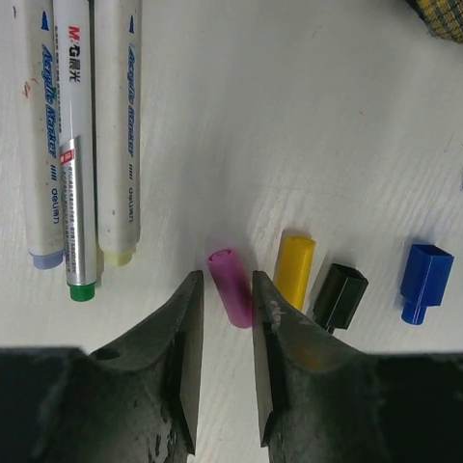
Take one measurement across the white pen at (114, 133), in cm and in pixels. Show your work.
True span ≈ 1.4 cm
Endpoints: (95, 133), (139, 133)
Span in the image = 139 - 95 = 44 px
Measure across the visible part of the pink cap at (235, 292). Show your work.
True span ≈ 3.3 cm
Endpoints: (219, 250), (249, 327)
Span in the image = √((249 - 219)² + (327 - 250)²) = 83 px
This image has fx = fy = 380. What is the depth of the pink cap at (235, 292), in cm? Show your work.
Depth = focal length × true span / span in the image = 380 × 3.3 / 83 = 15.1 cm
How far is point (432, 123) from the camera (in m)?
0.141
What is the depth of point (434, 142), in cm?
14.3
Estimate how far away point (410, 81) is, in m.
0.134
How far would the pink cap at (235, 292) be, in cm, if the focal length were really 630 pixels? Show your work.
Depth = focal length × true span / span in the image = 630 × 3.3 / 83 = 25.0 cm
